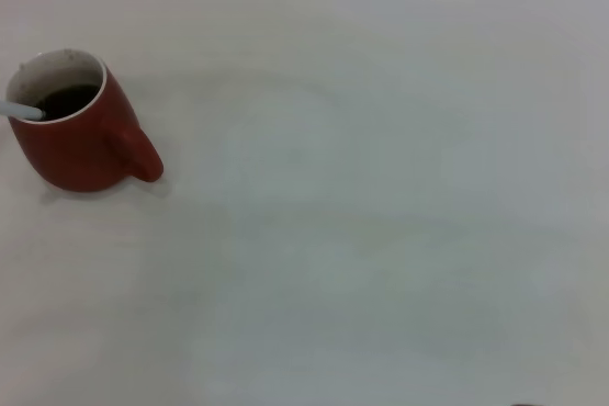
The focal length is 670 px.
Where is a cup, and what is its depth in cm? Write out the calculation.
Location: (77, 147)
Opposite edges: (35, 170), (123, 92)
Apparent span = sqrt((123 - 35)^2 + (170 - 92)^2) = 118 px
Actual span: about 10.0 cm
Depth = focal length * actual span / apparent span = 670 * 10.0 / 118 = 56.8 cm
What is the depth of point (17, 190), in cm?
58.1
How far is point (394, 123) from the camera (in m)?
0.612
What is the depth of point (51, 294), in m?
0.532
